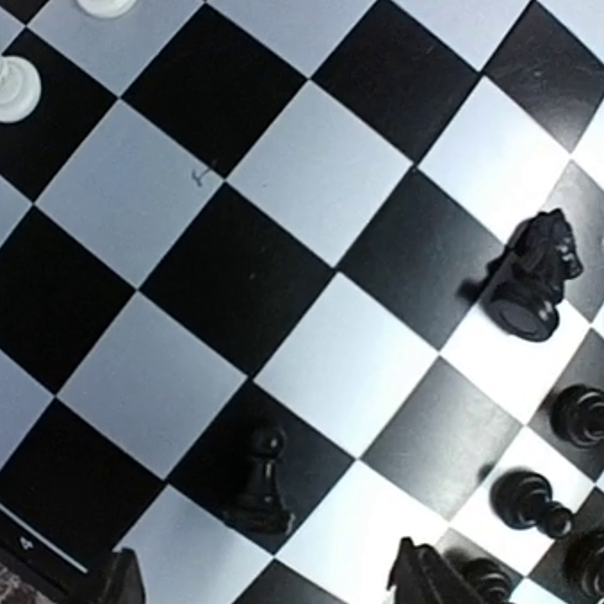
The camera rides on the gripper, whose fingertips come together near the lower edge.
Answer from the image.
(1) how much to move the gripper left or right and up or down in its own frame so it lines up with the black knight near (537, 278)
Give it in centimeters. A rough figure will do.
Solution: 6 right / 3 up
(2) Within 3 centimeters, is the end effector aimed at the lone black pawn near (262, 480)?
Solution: Yes
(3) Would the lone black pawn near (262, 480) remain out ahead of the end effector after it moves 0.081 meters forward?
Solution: No
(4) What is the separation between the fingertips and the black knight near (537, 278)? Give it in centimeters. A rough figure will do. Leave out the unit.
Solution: 9
